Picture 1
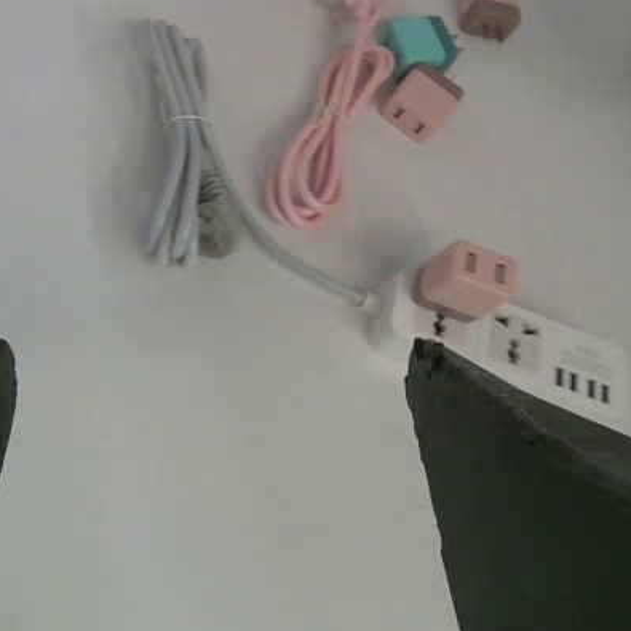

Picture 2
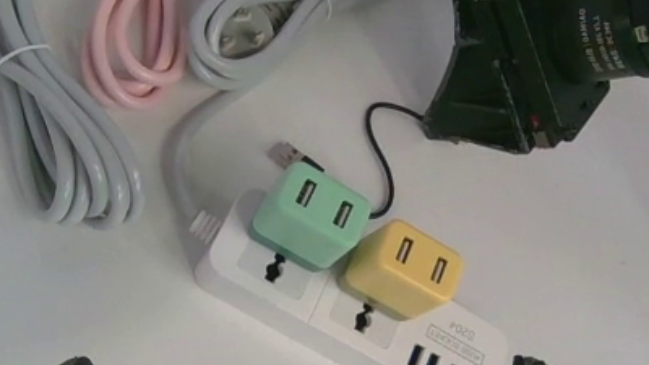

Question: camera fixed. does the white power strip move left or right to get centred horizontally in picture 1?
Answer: left

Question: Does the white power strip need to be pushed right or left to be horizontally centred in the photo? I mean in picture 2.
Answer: left

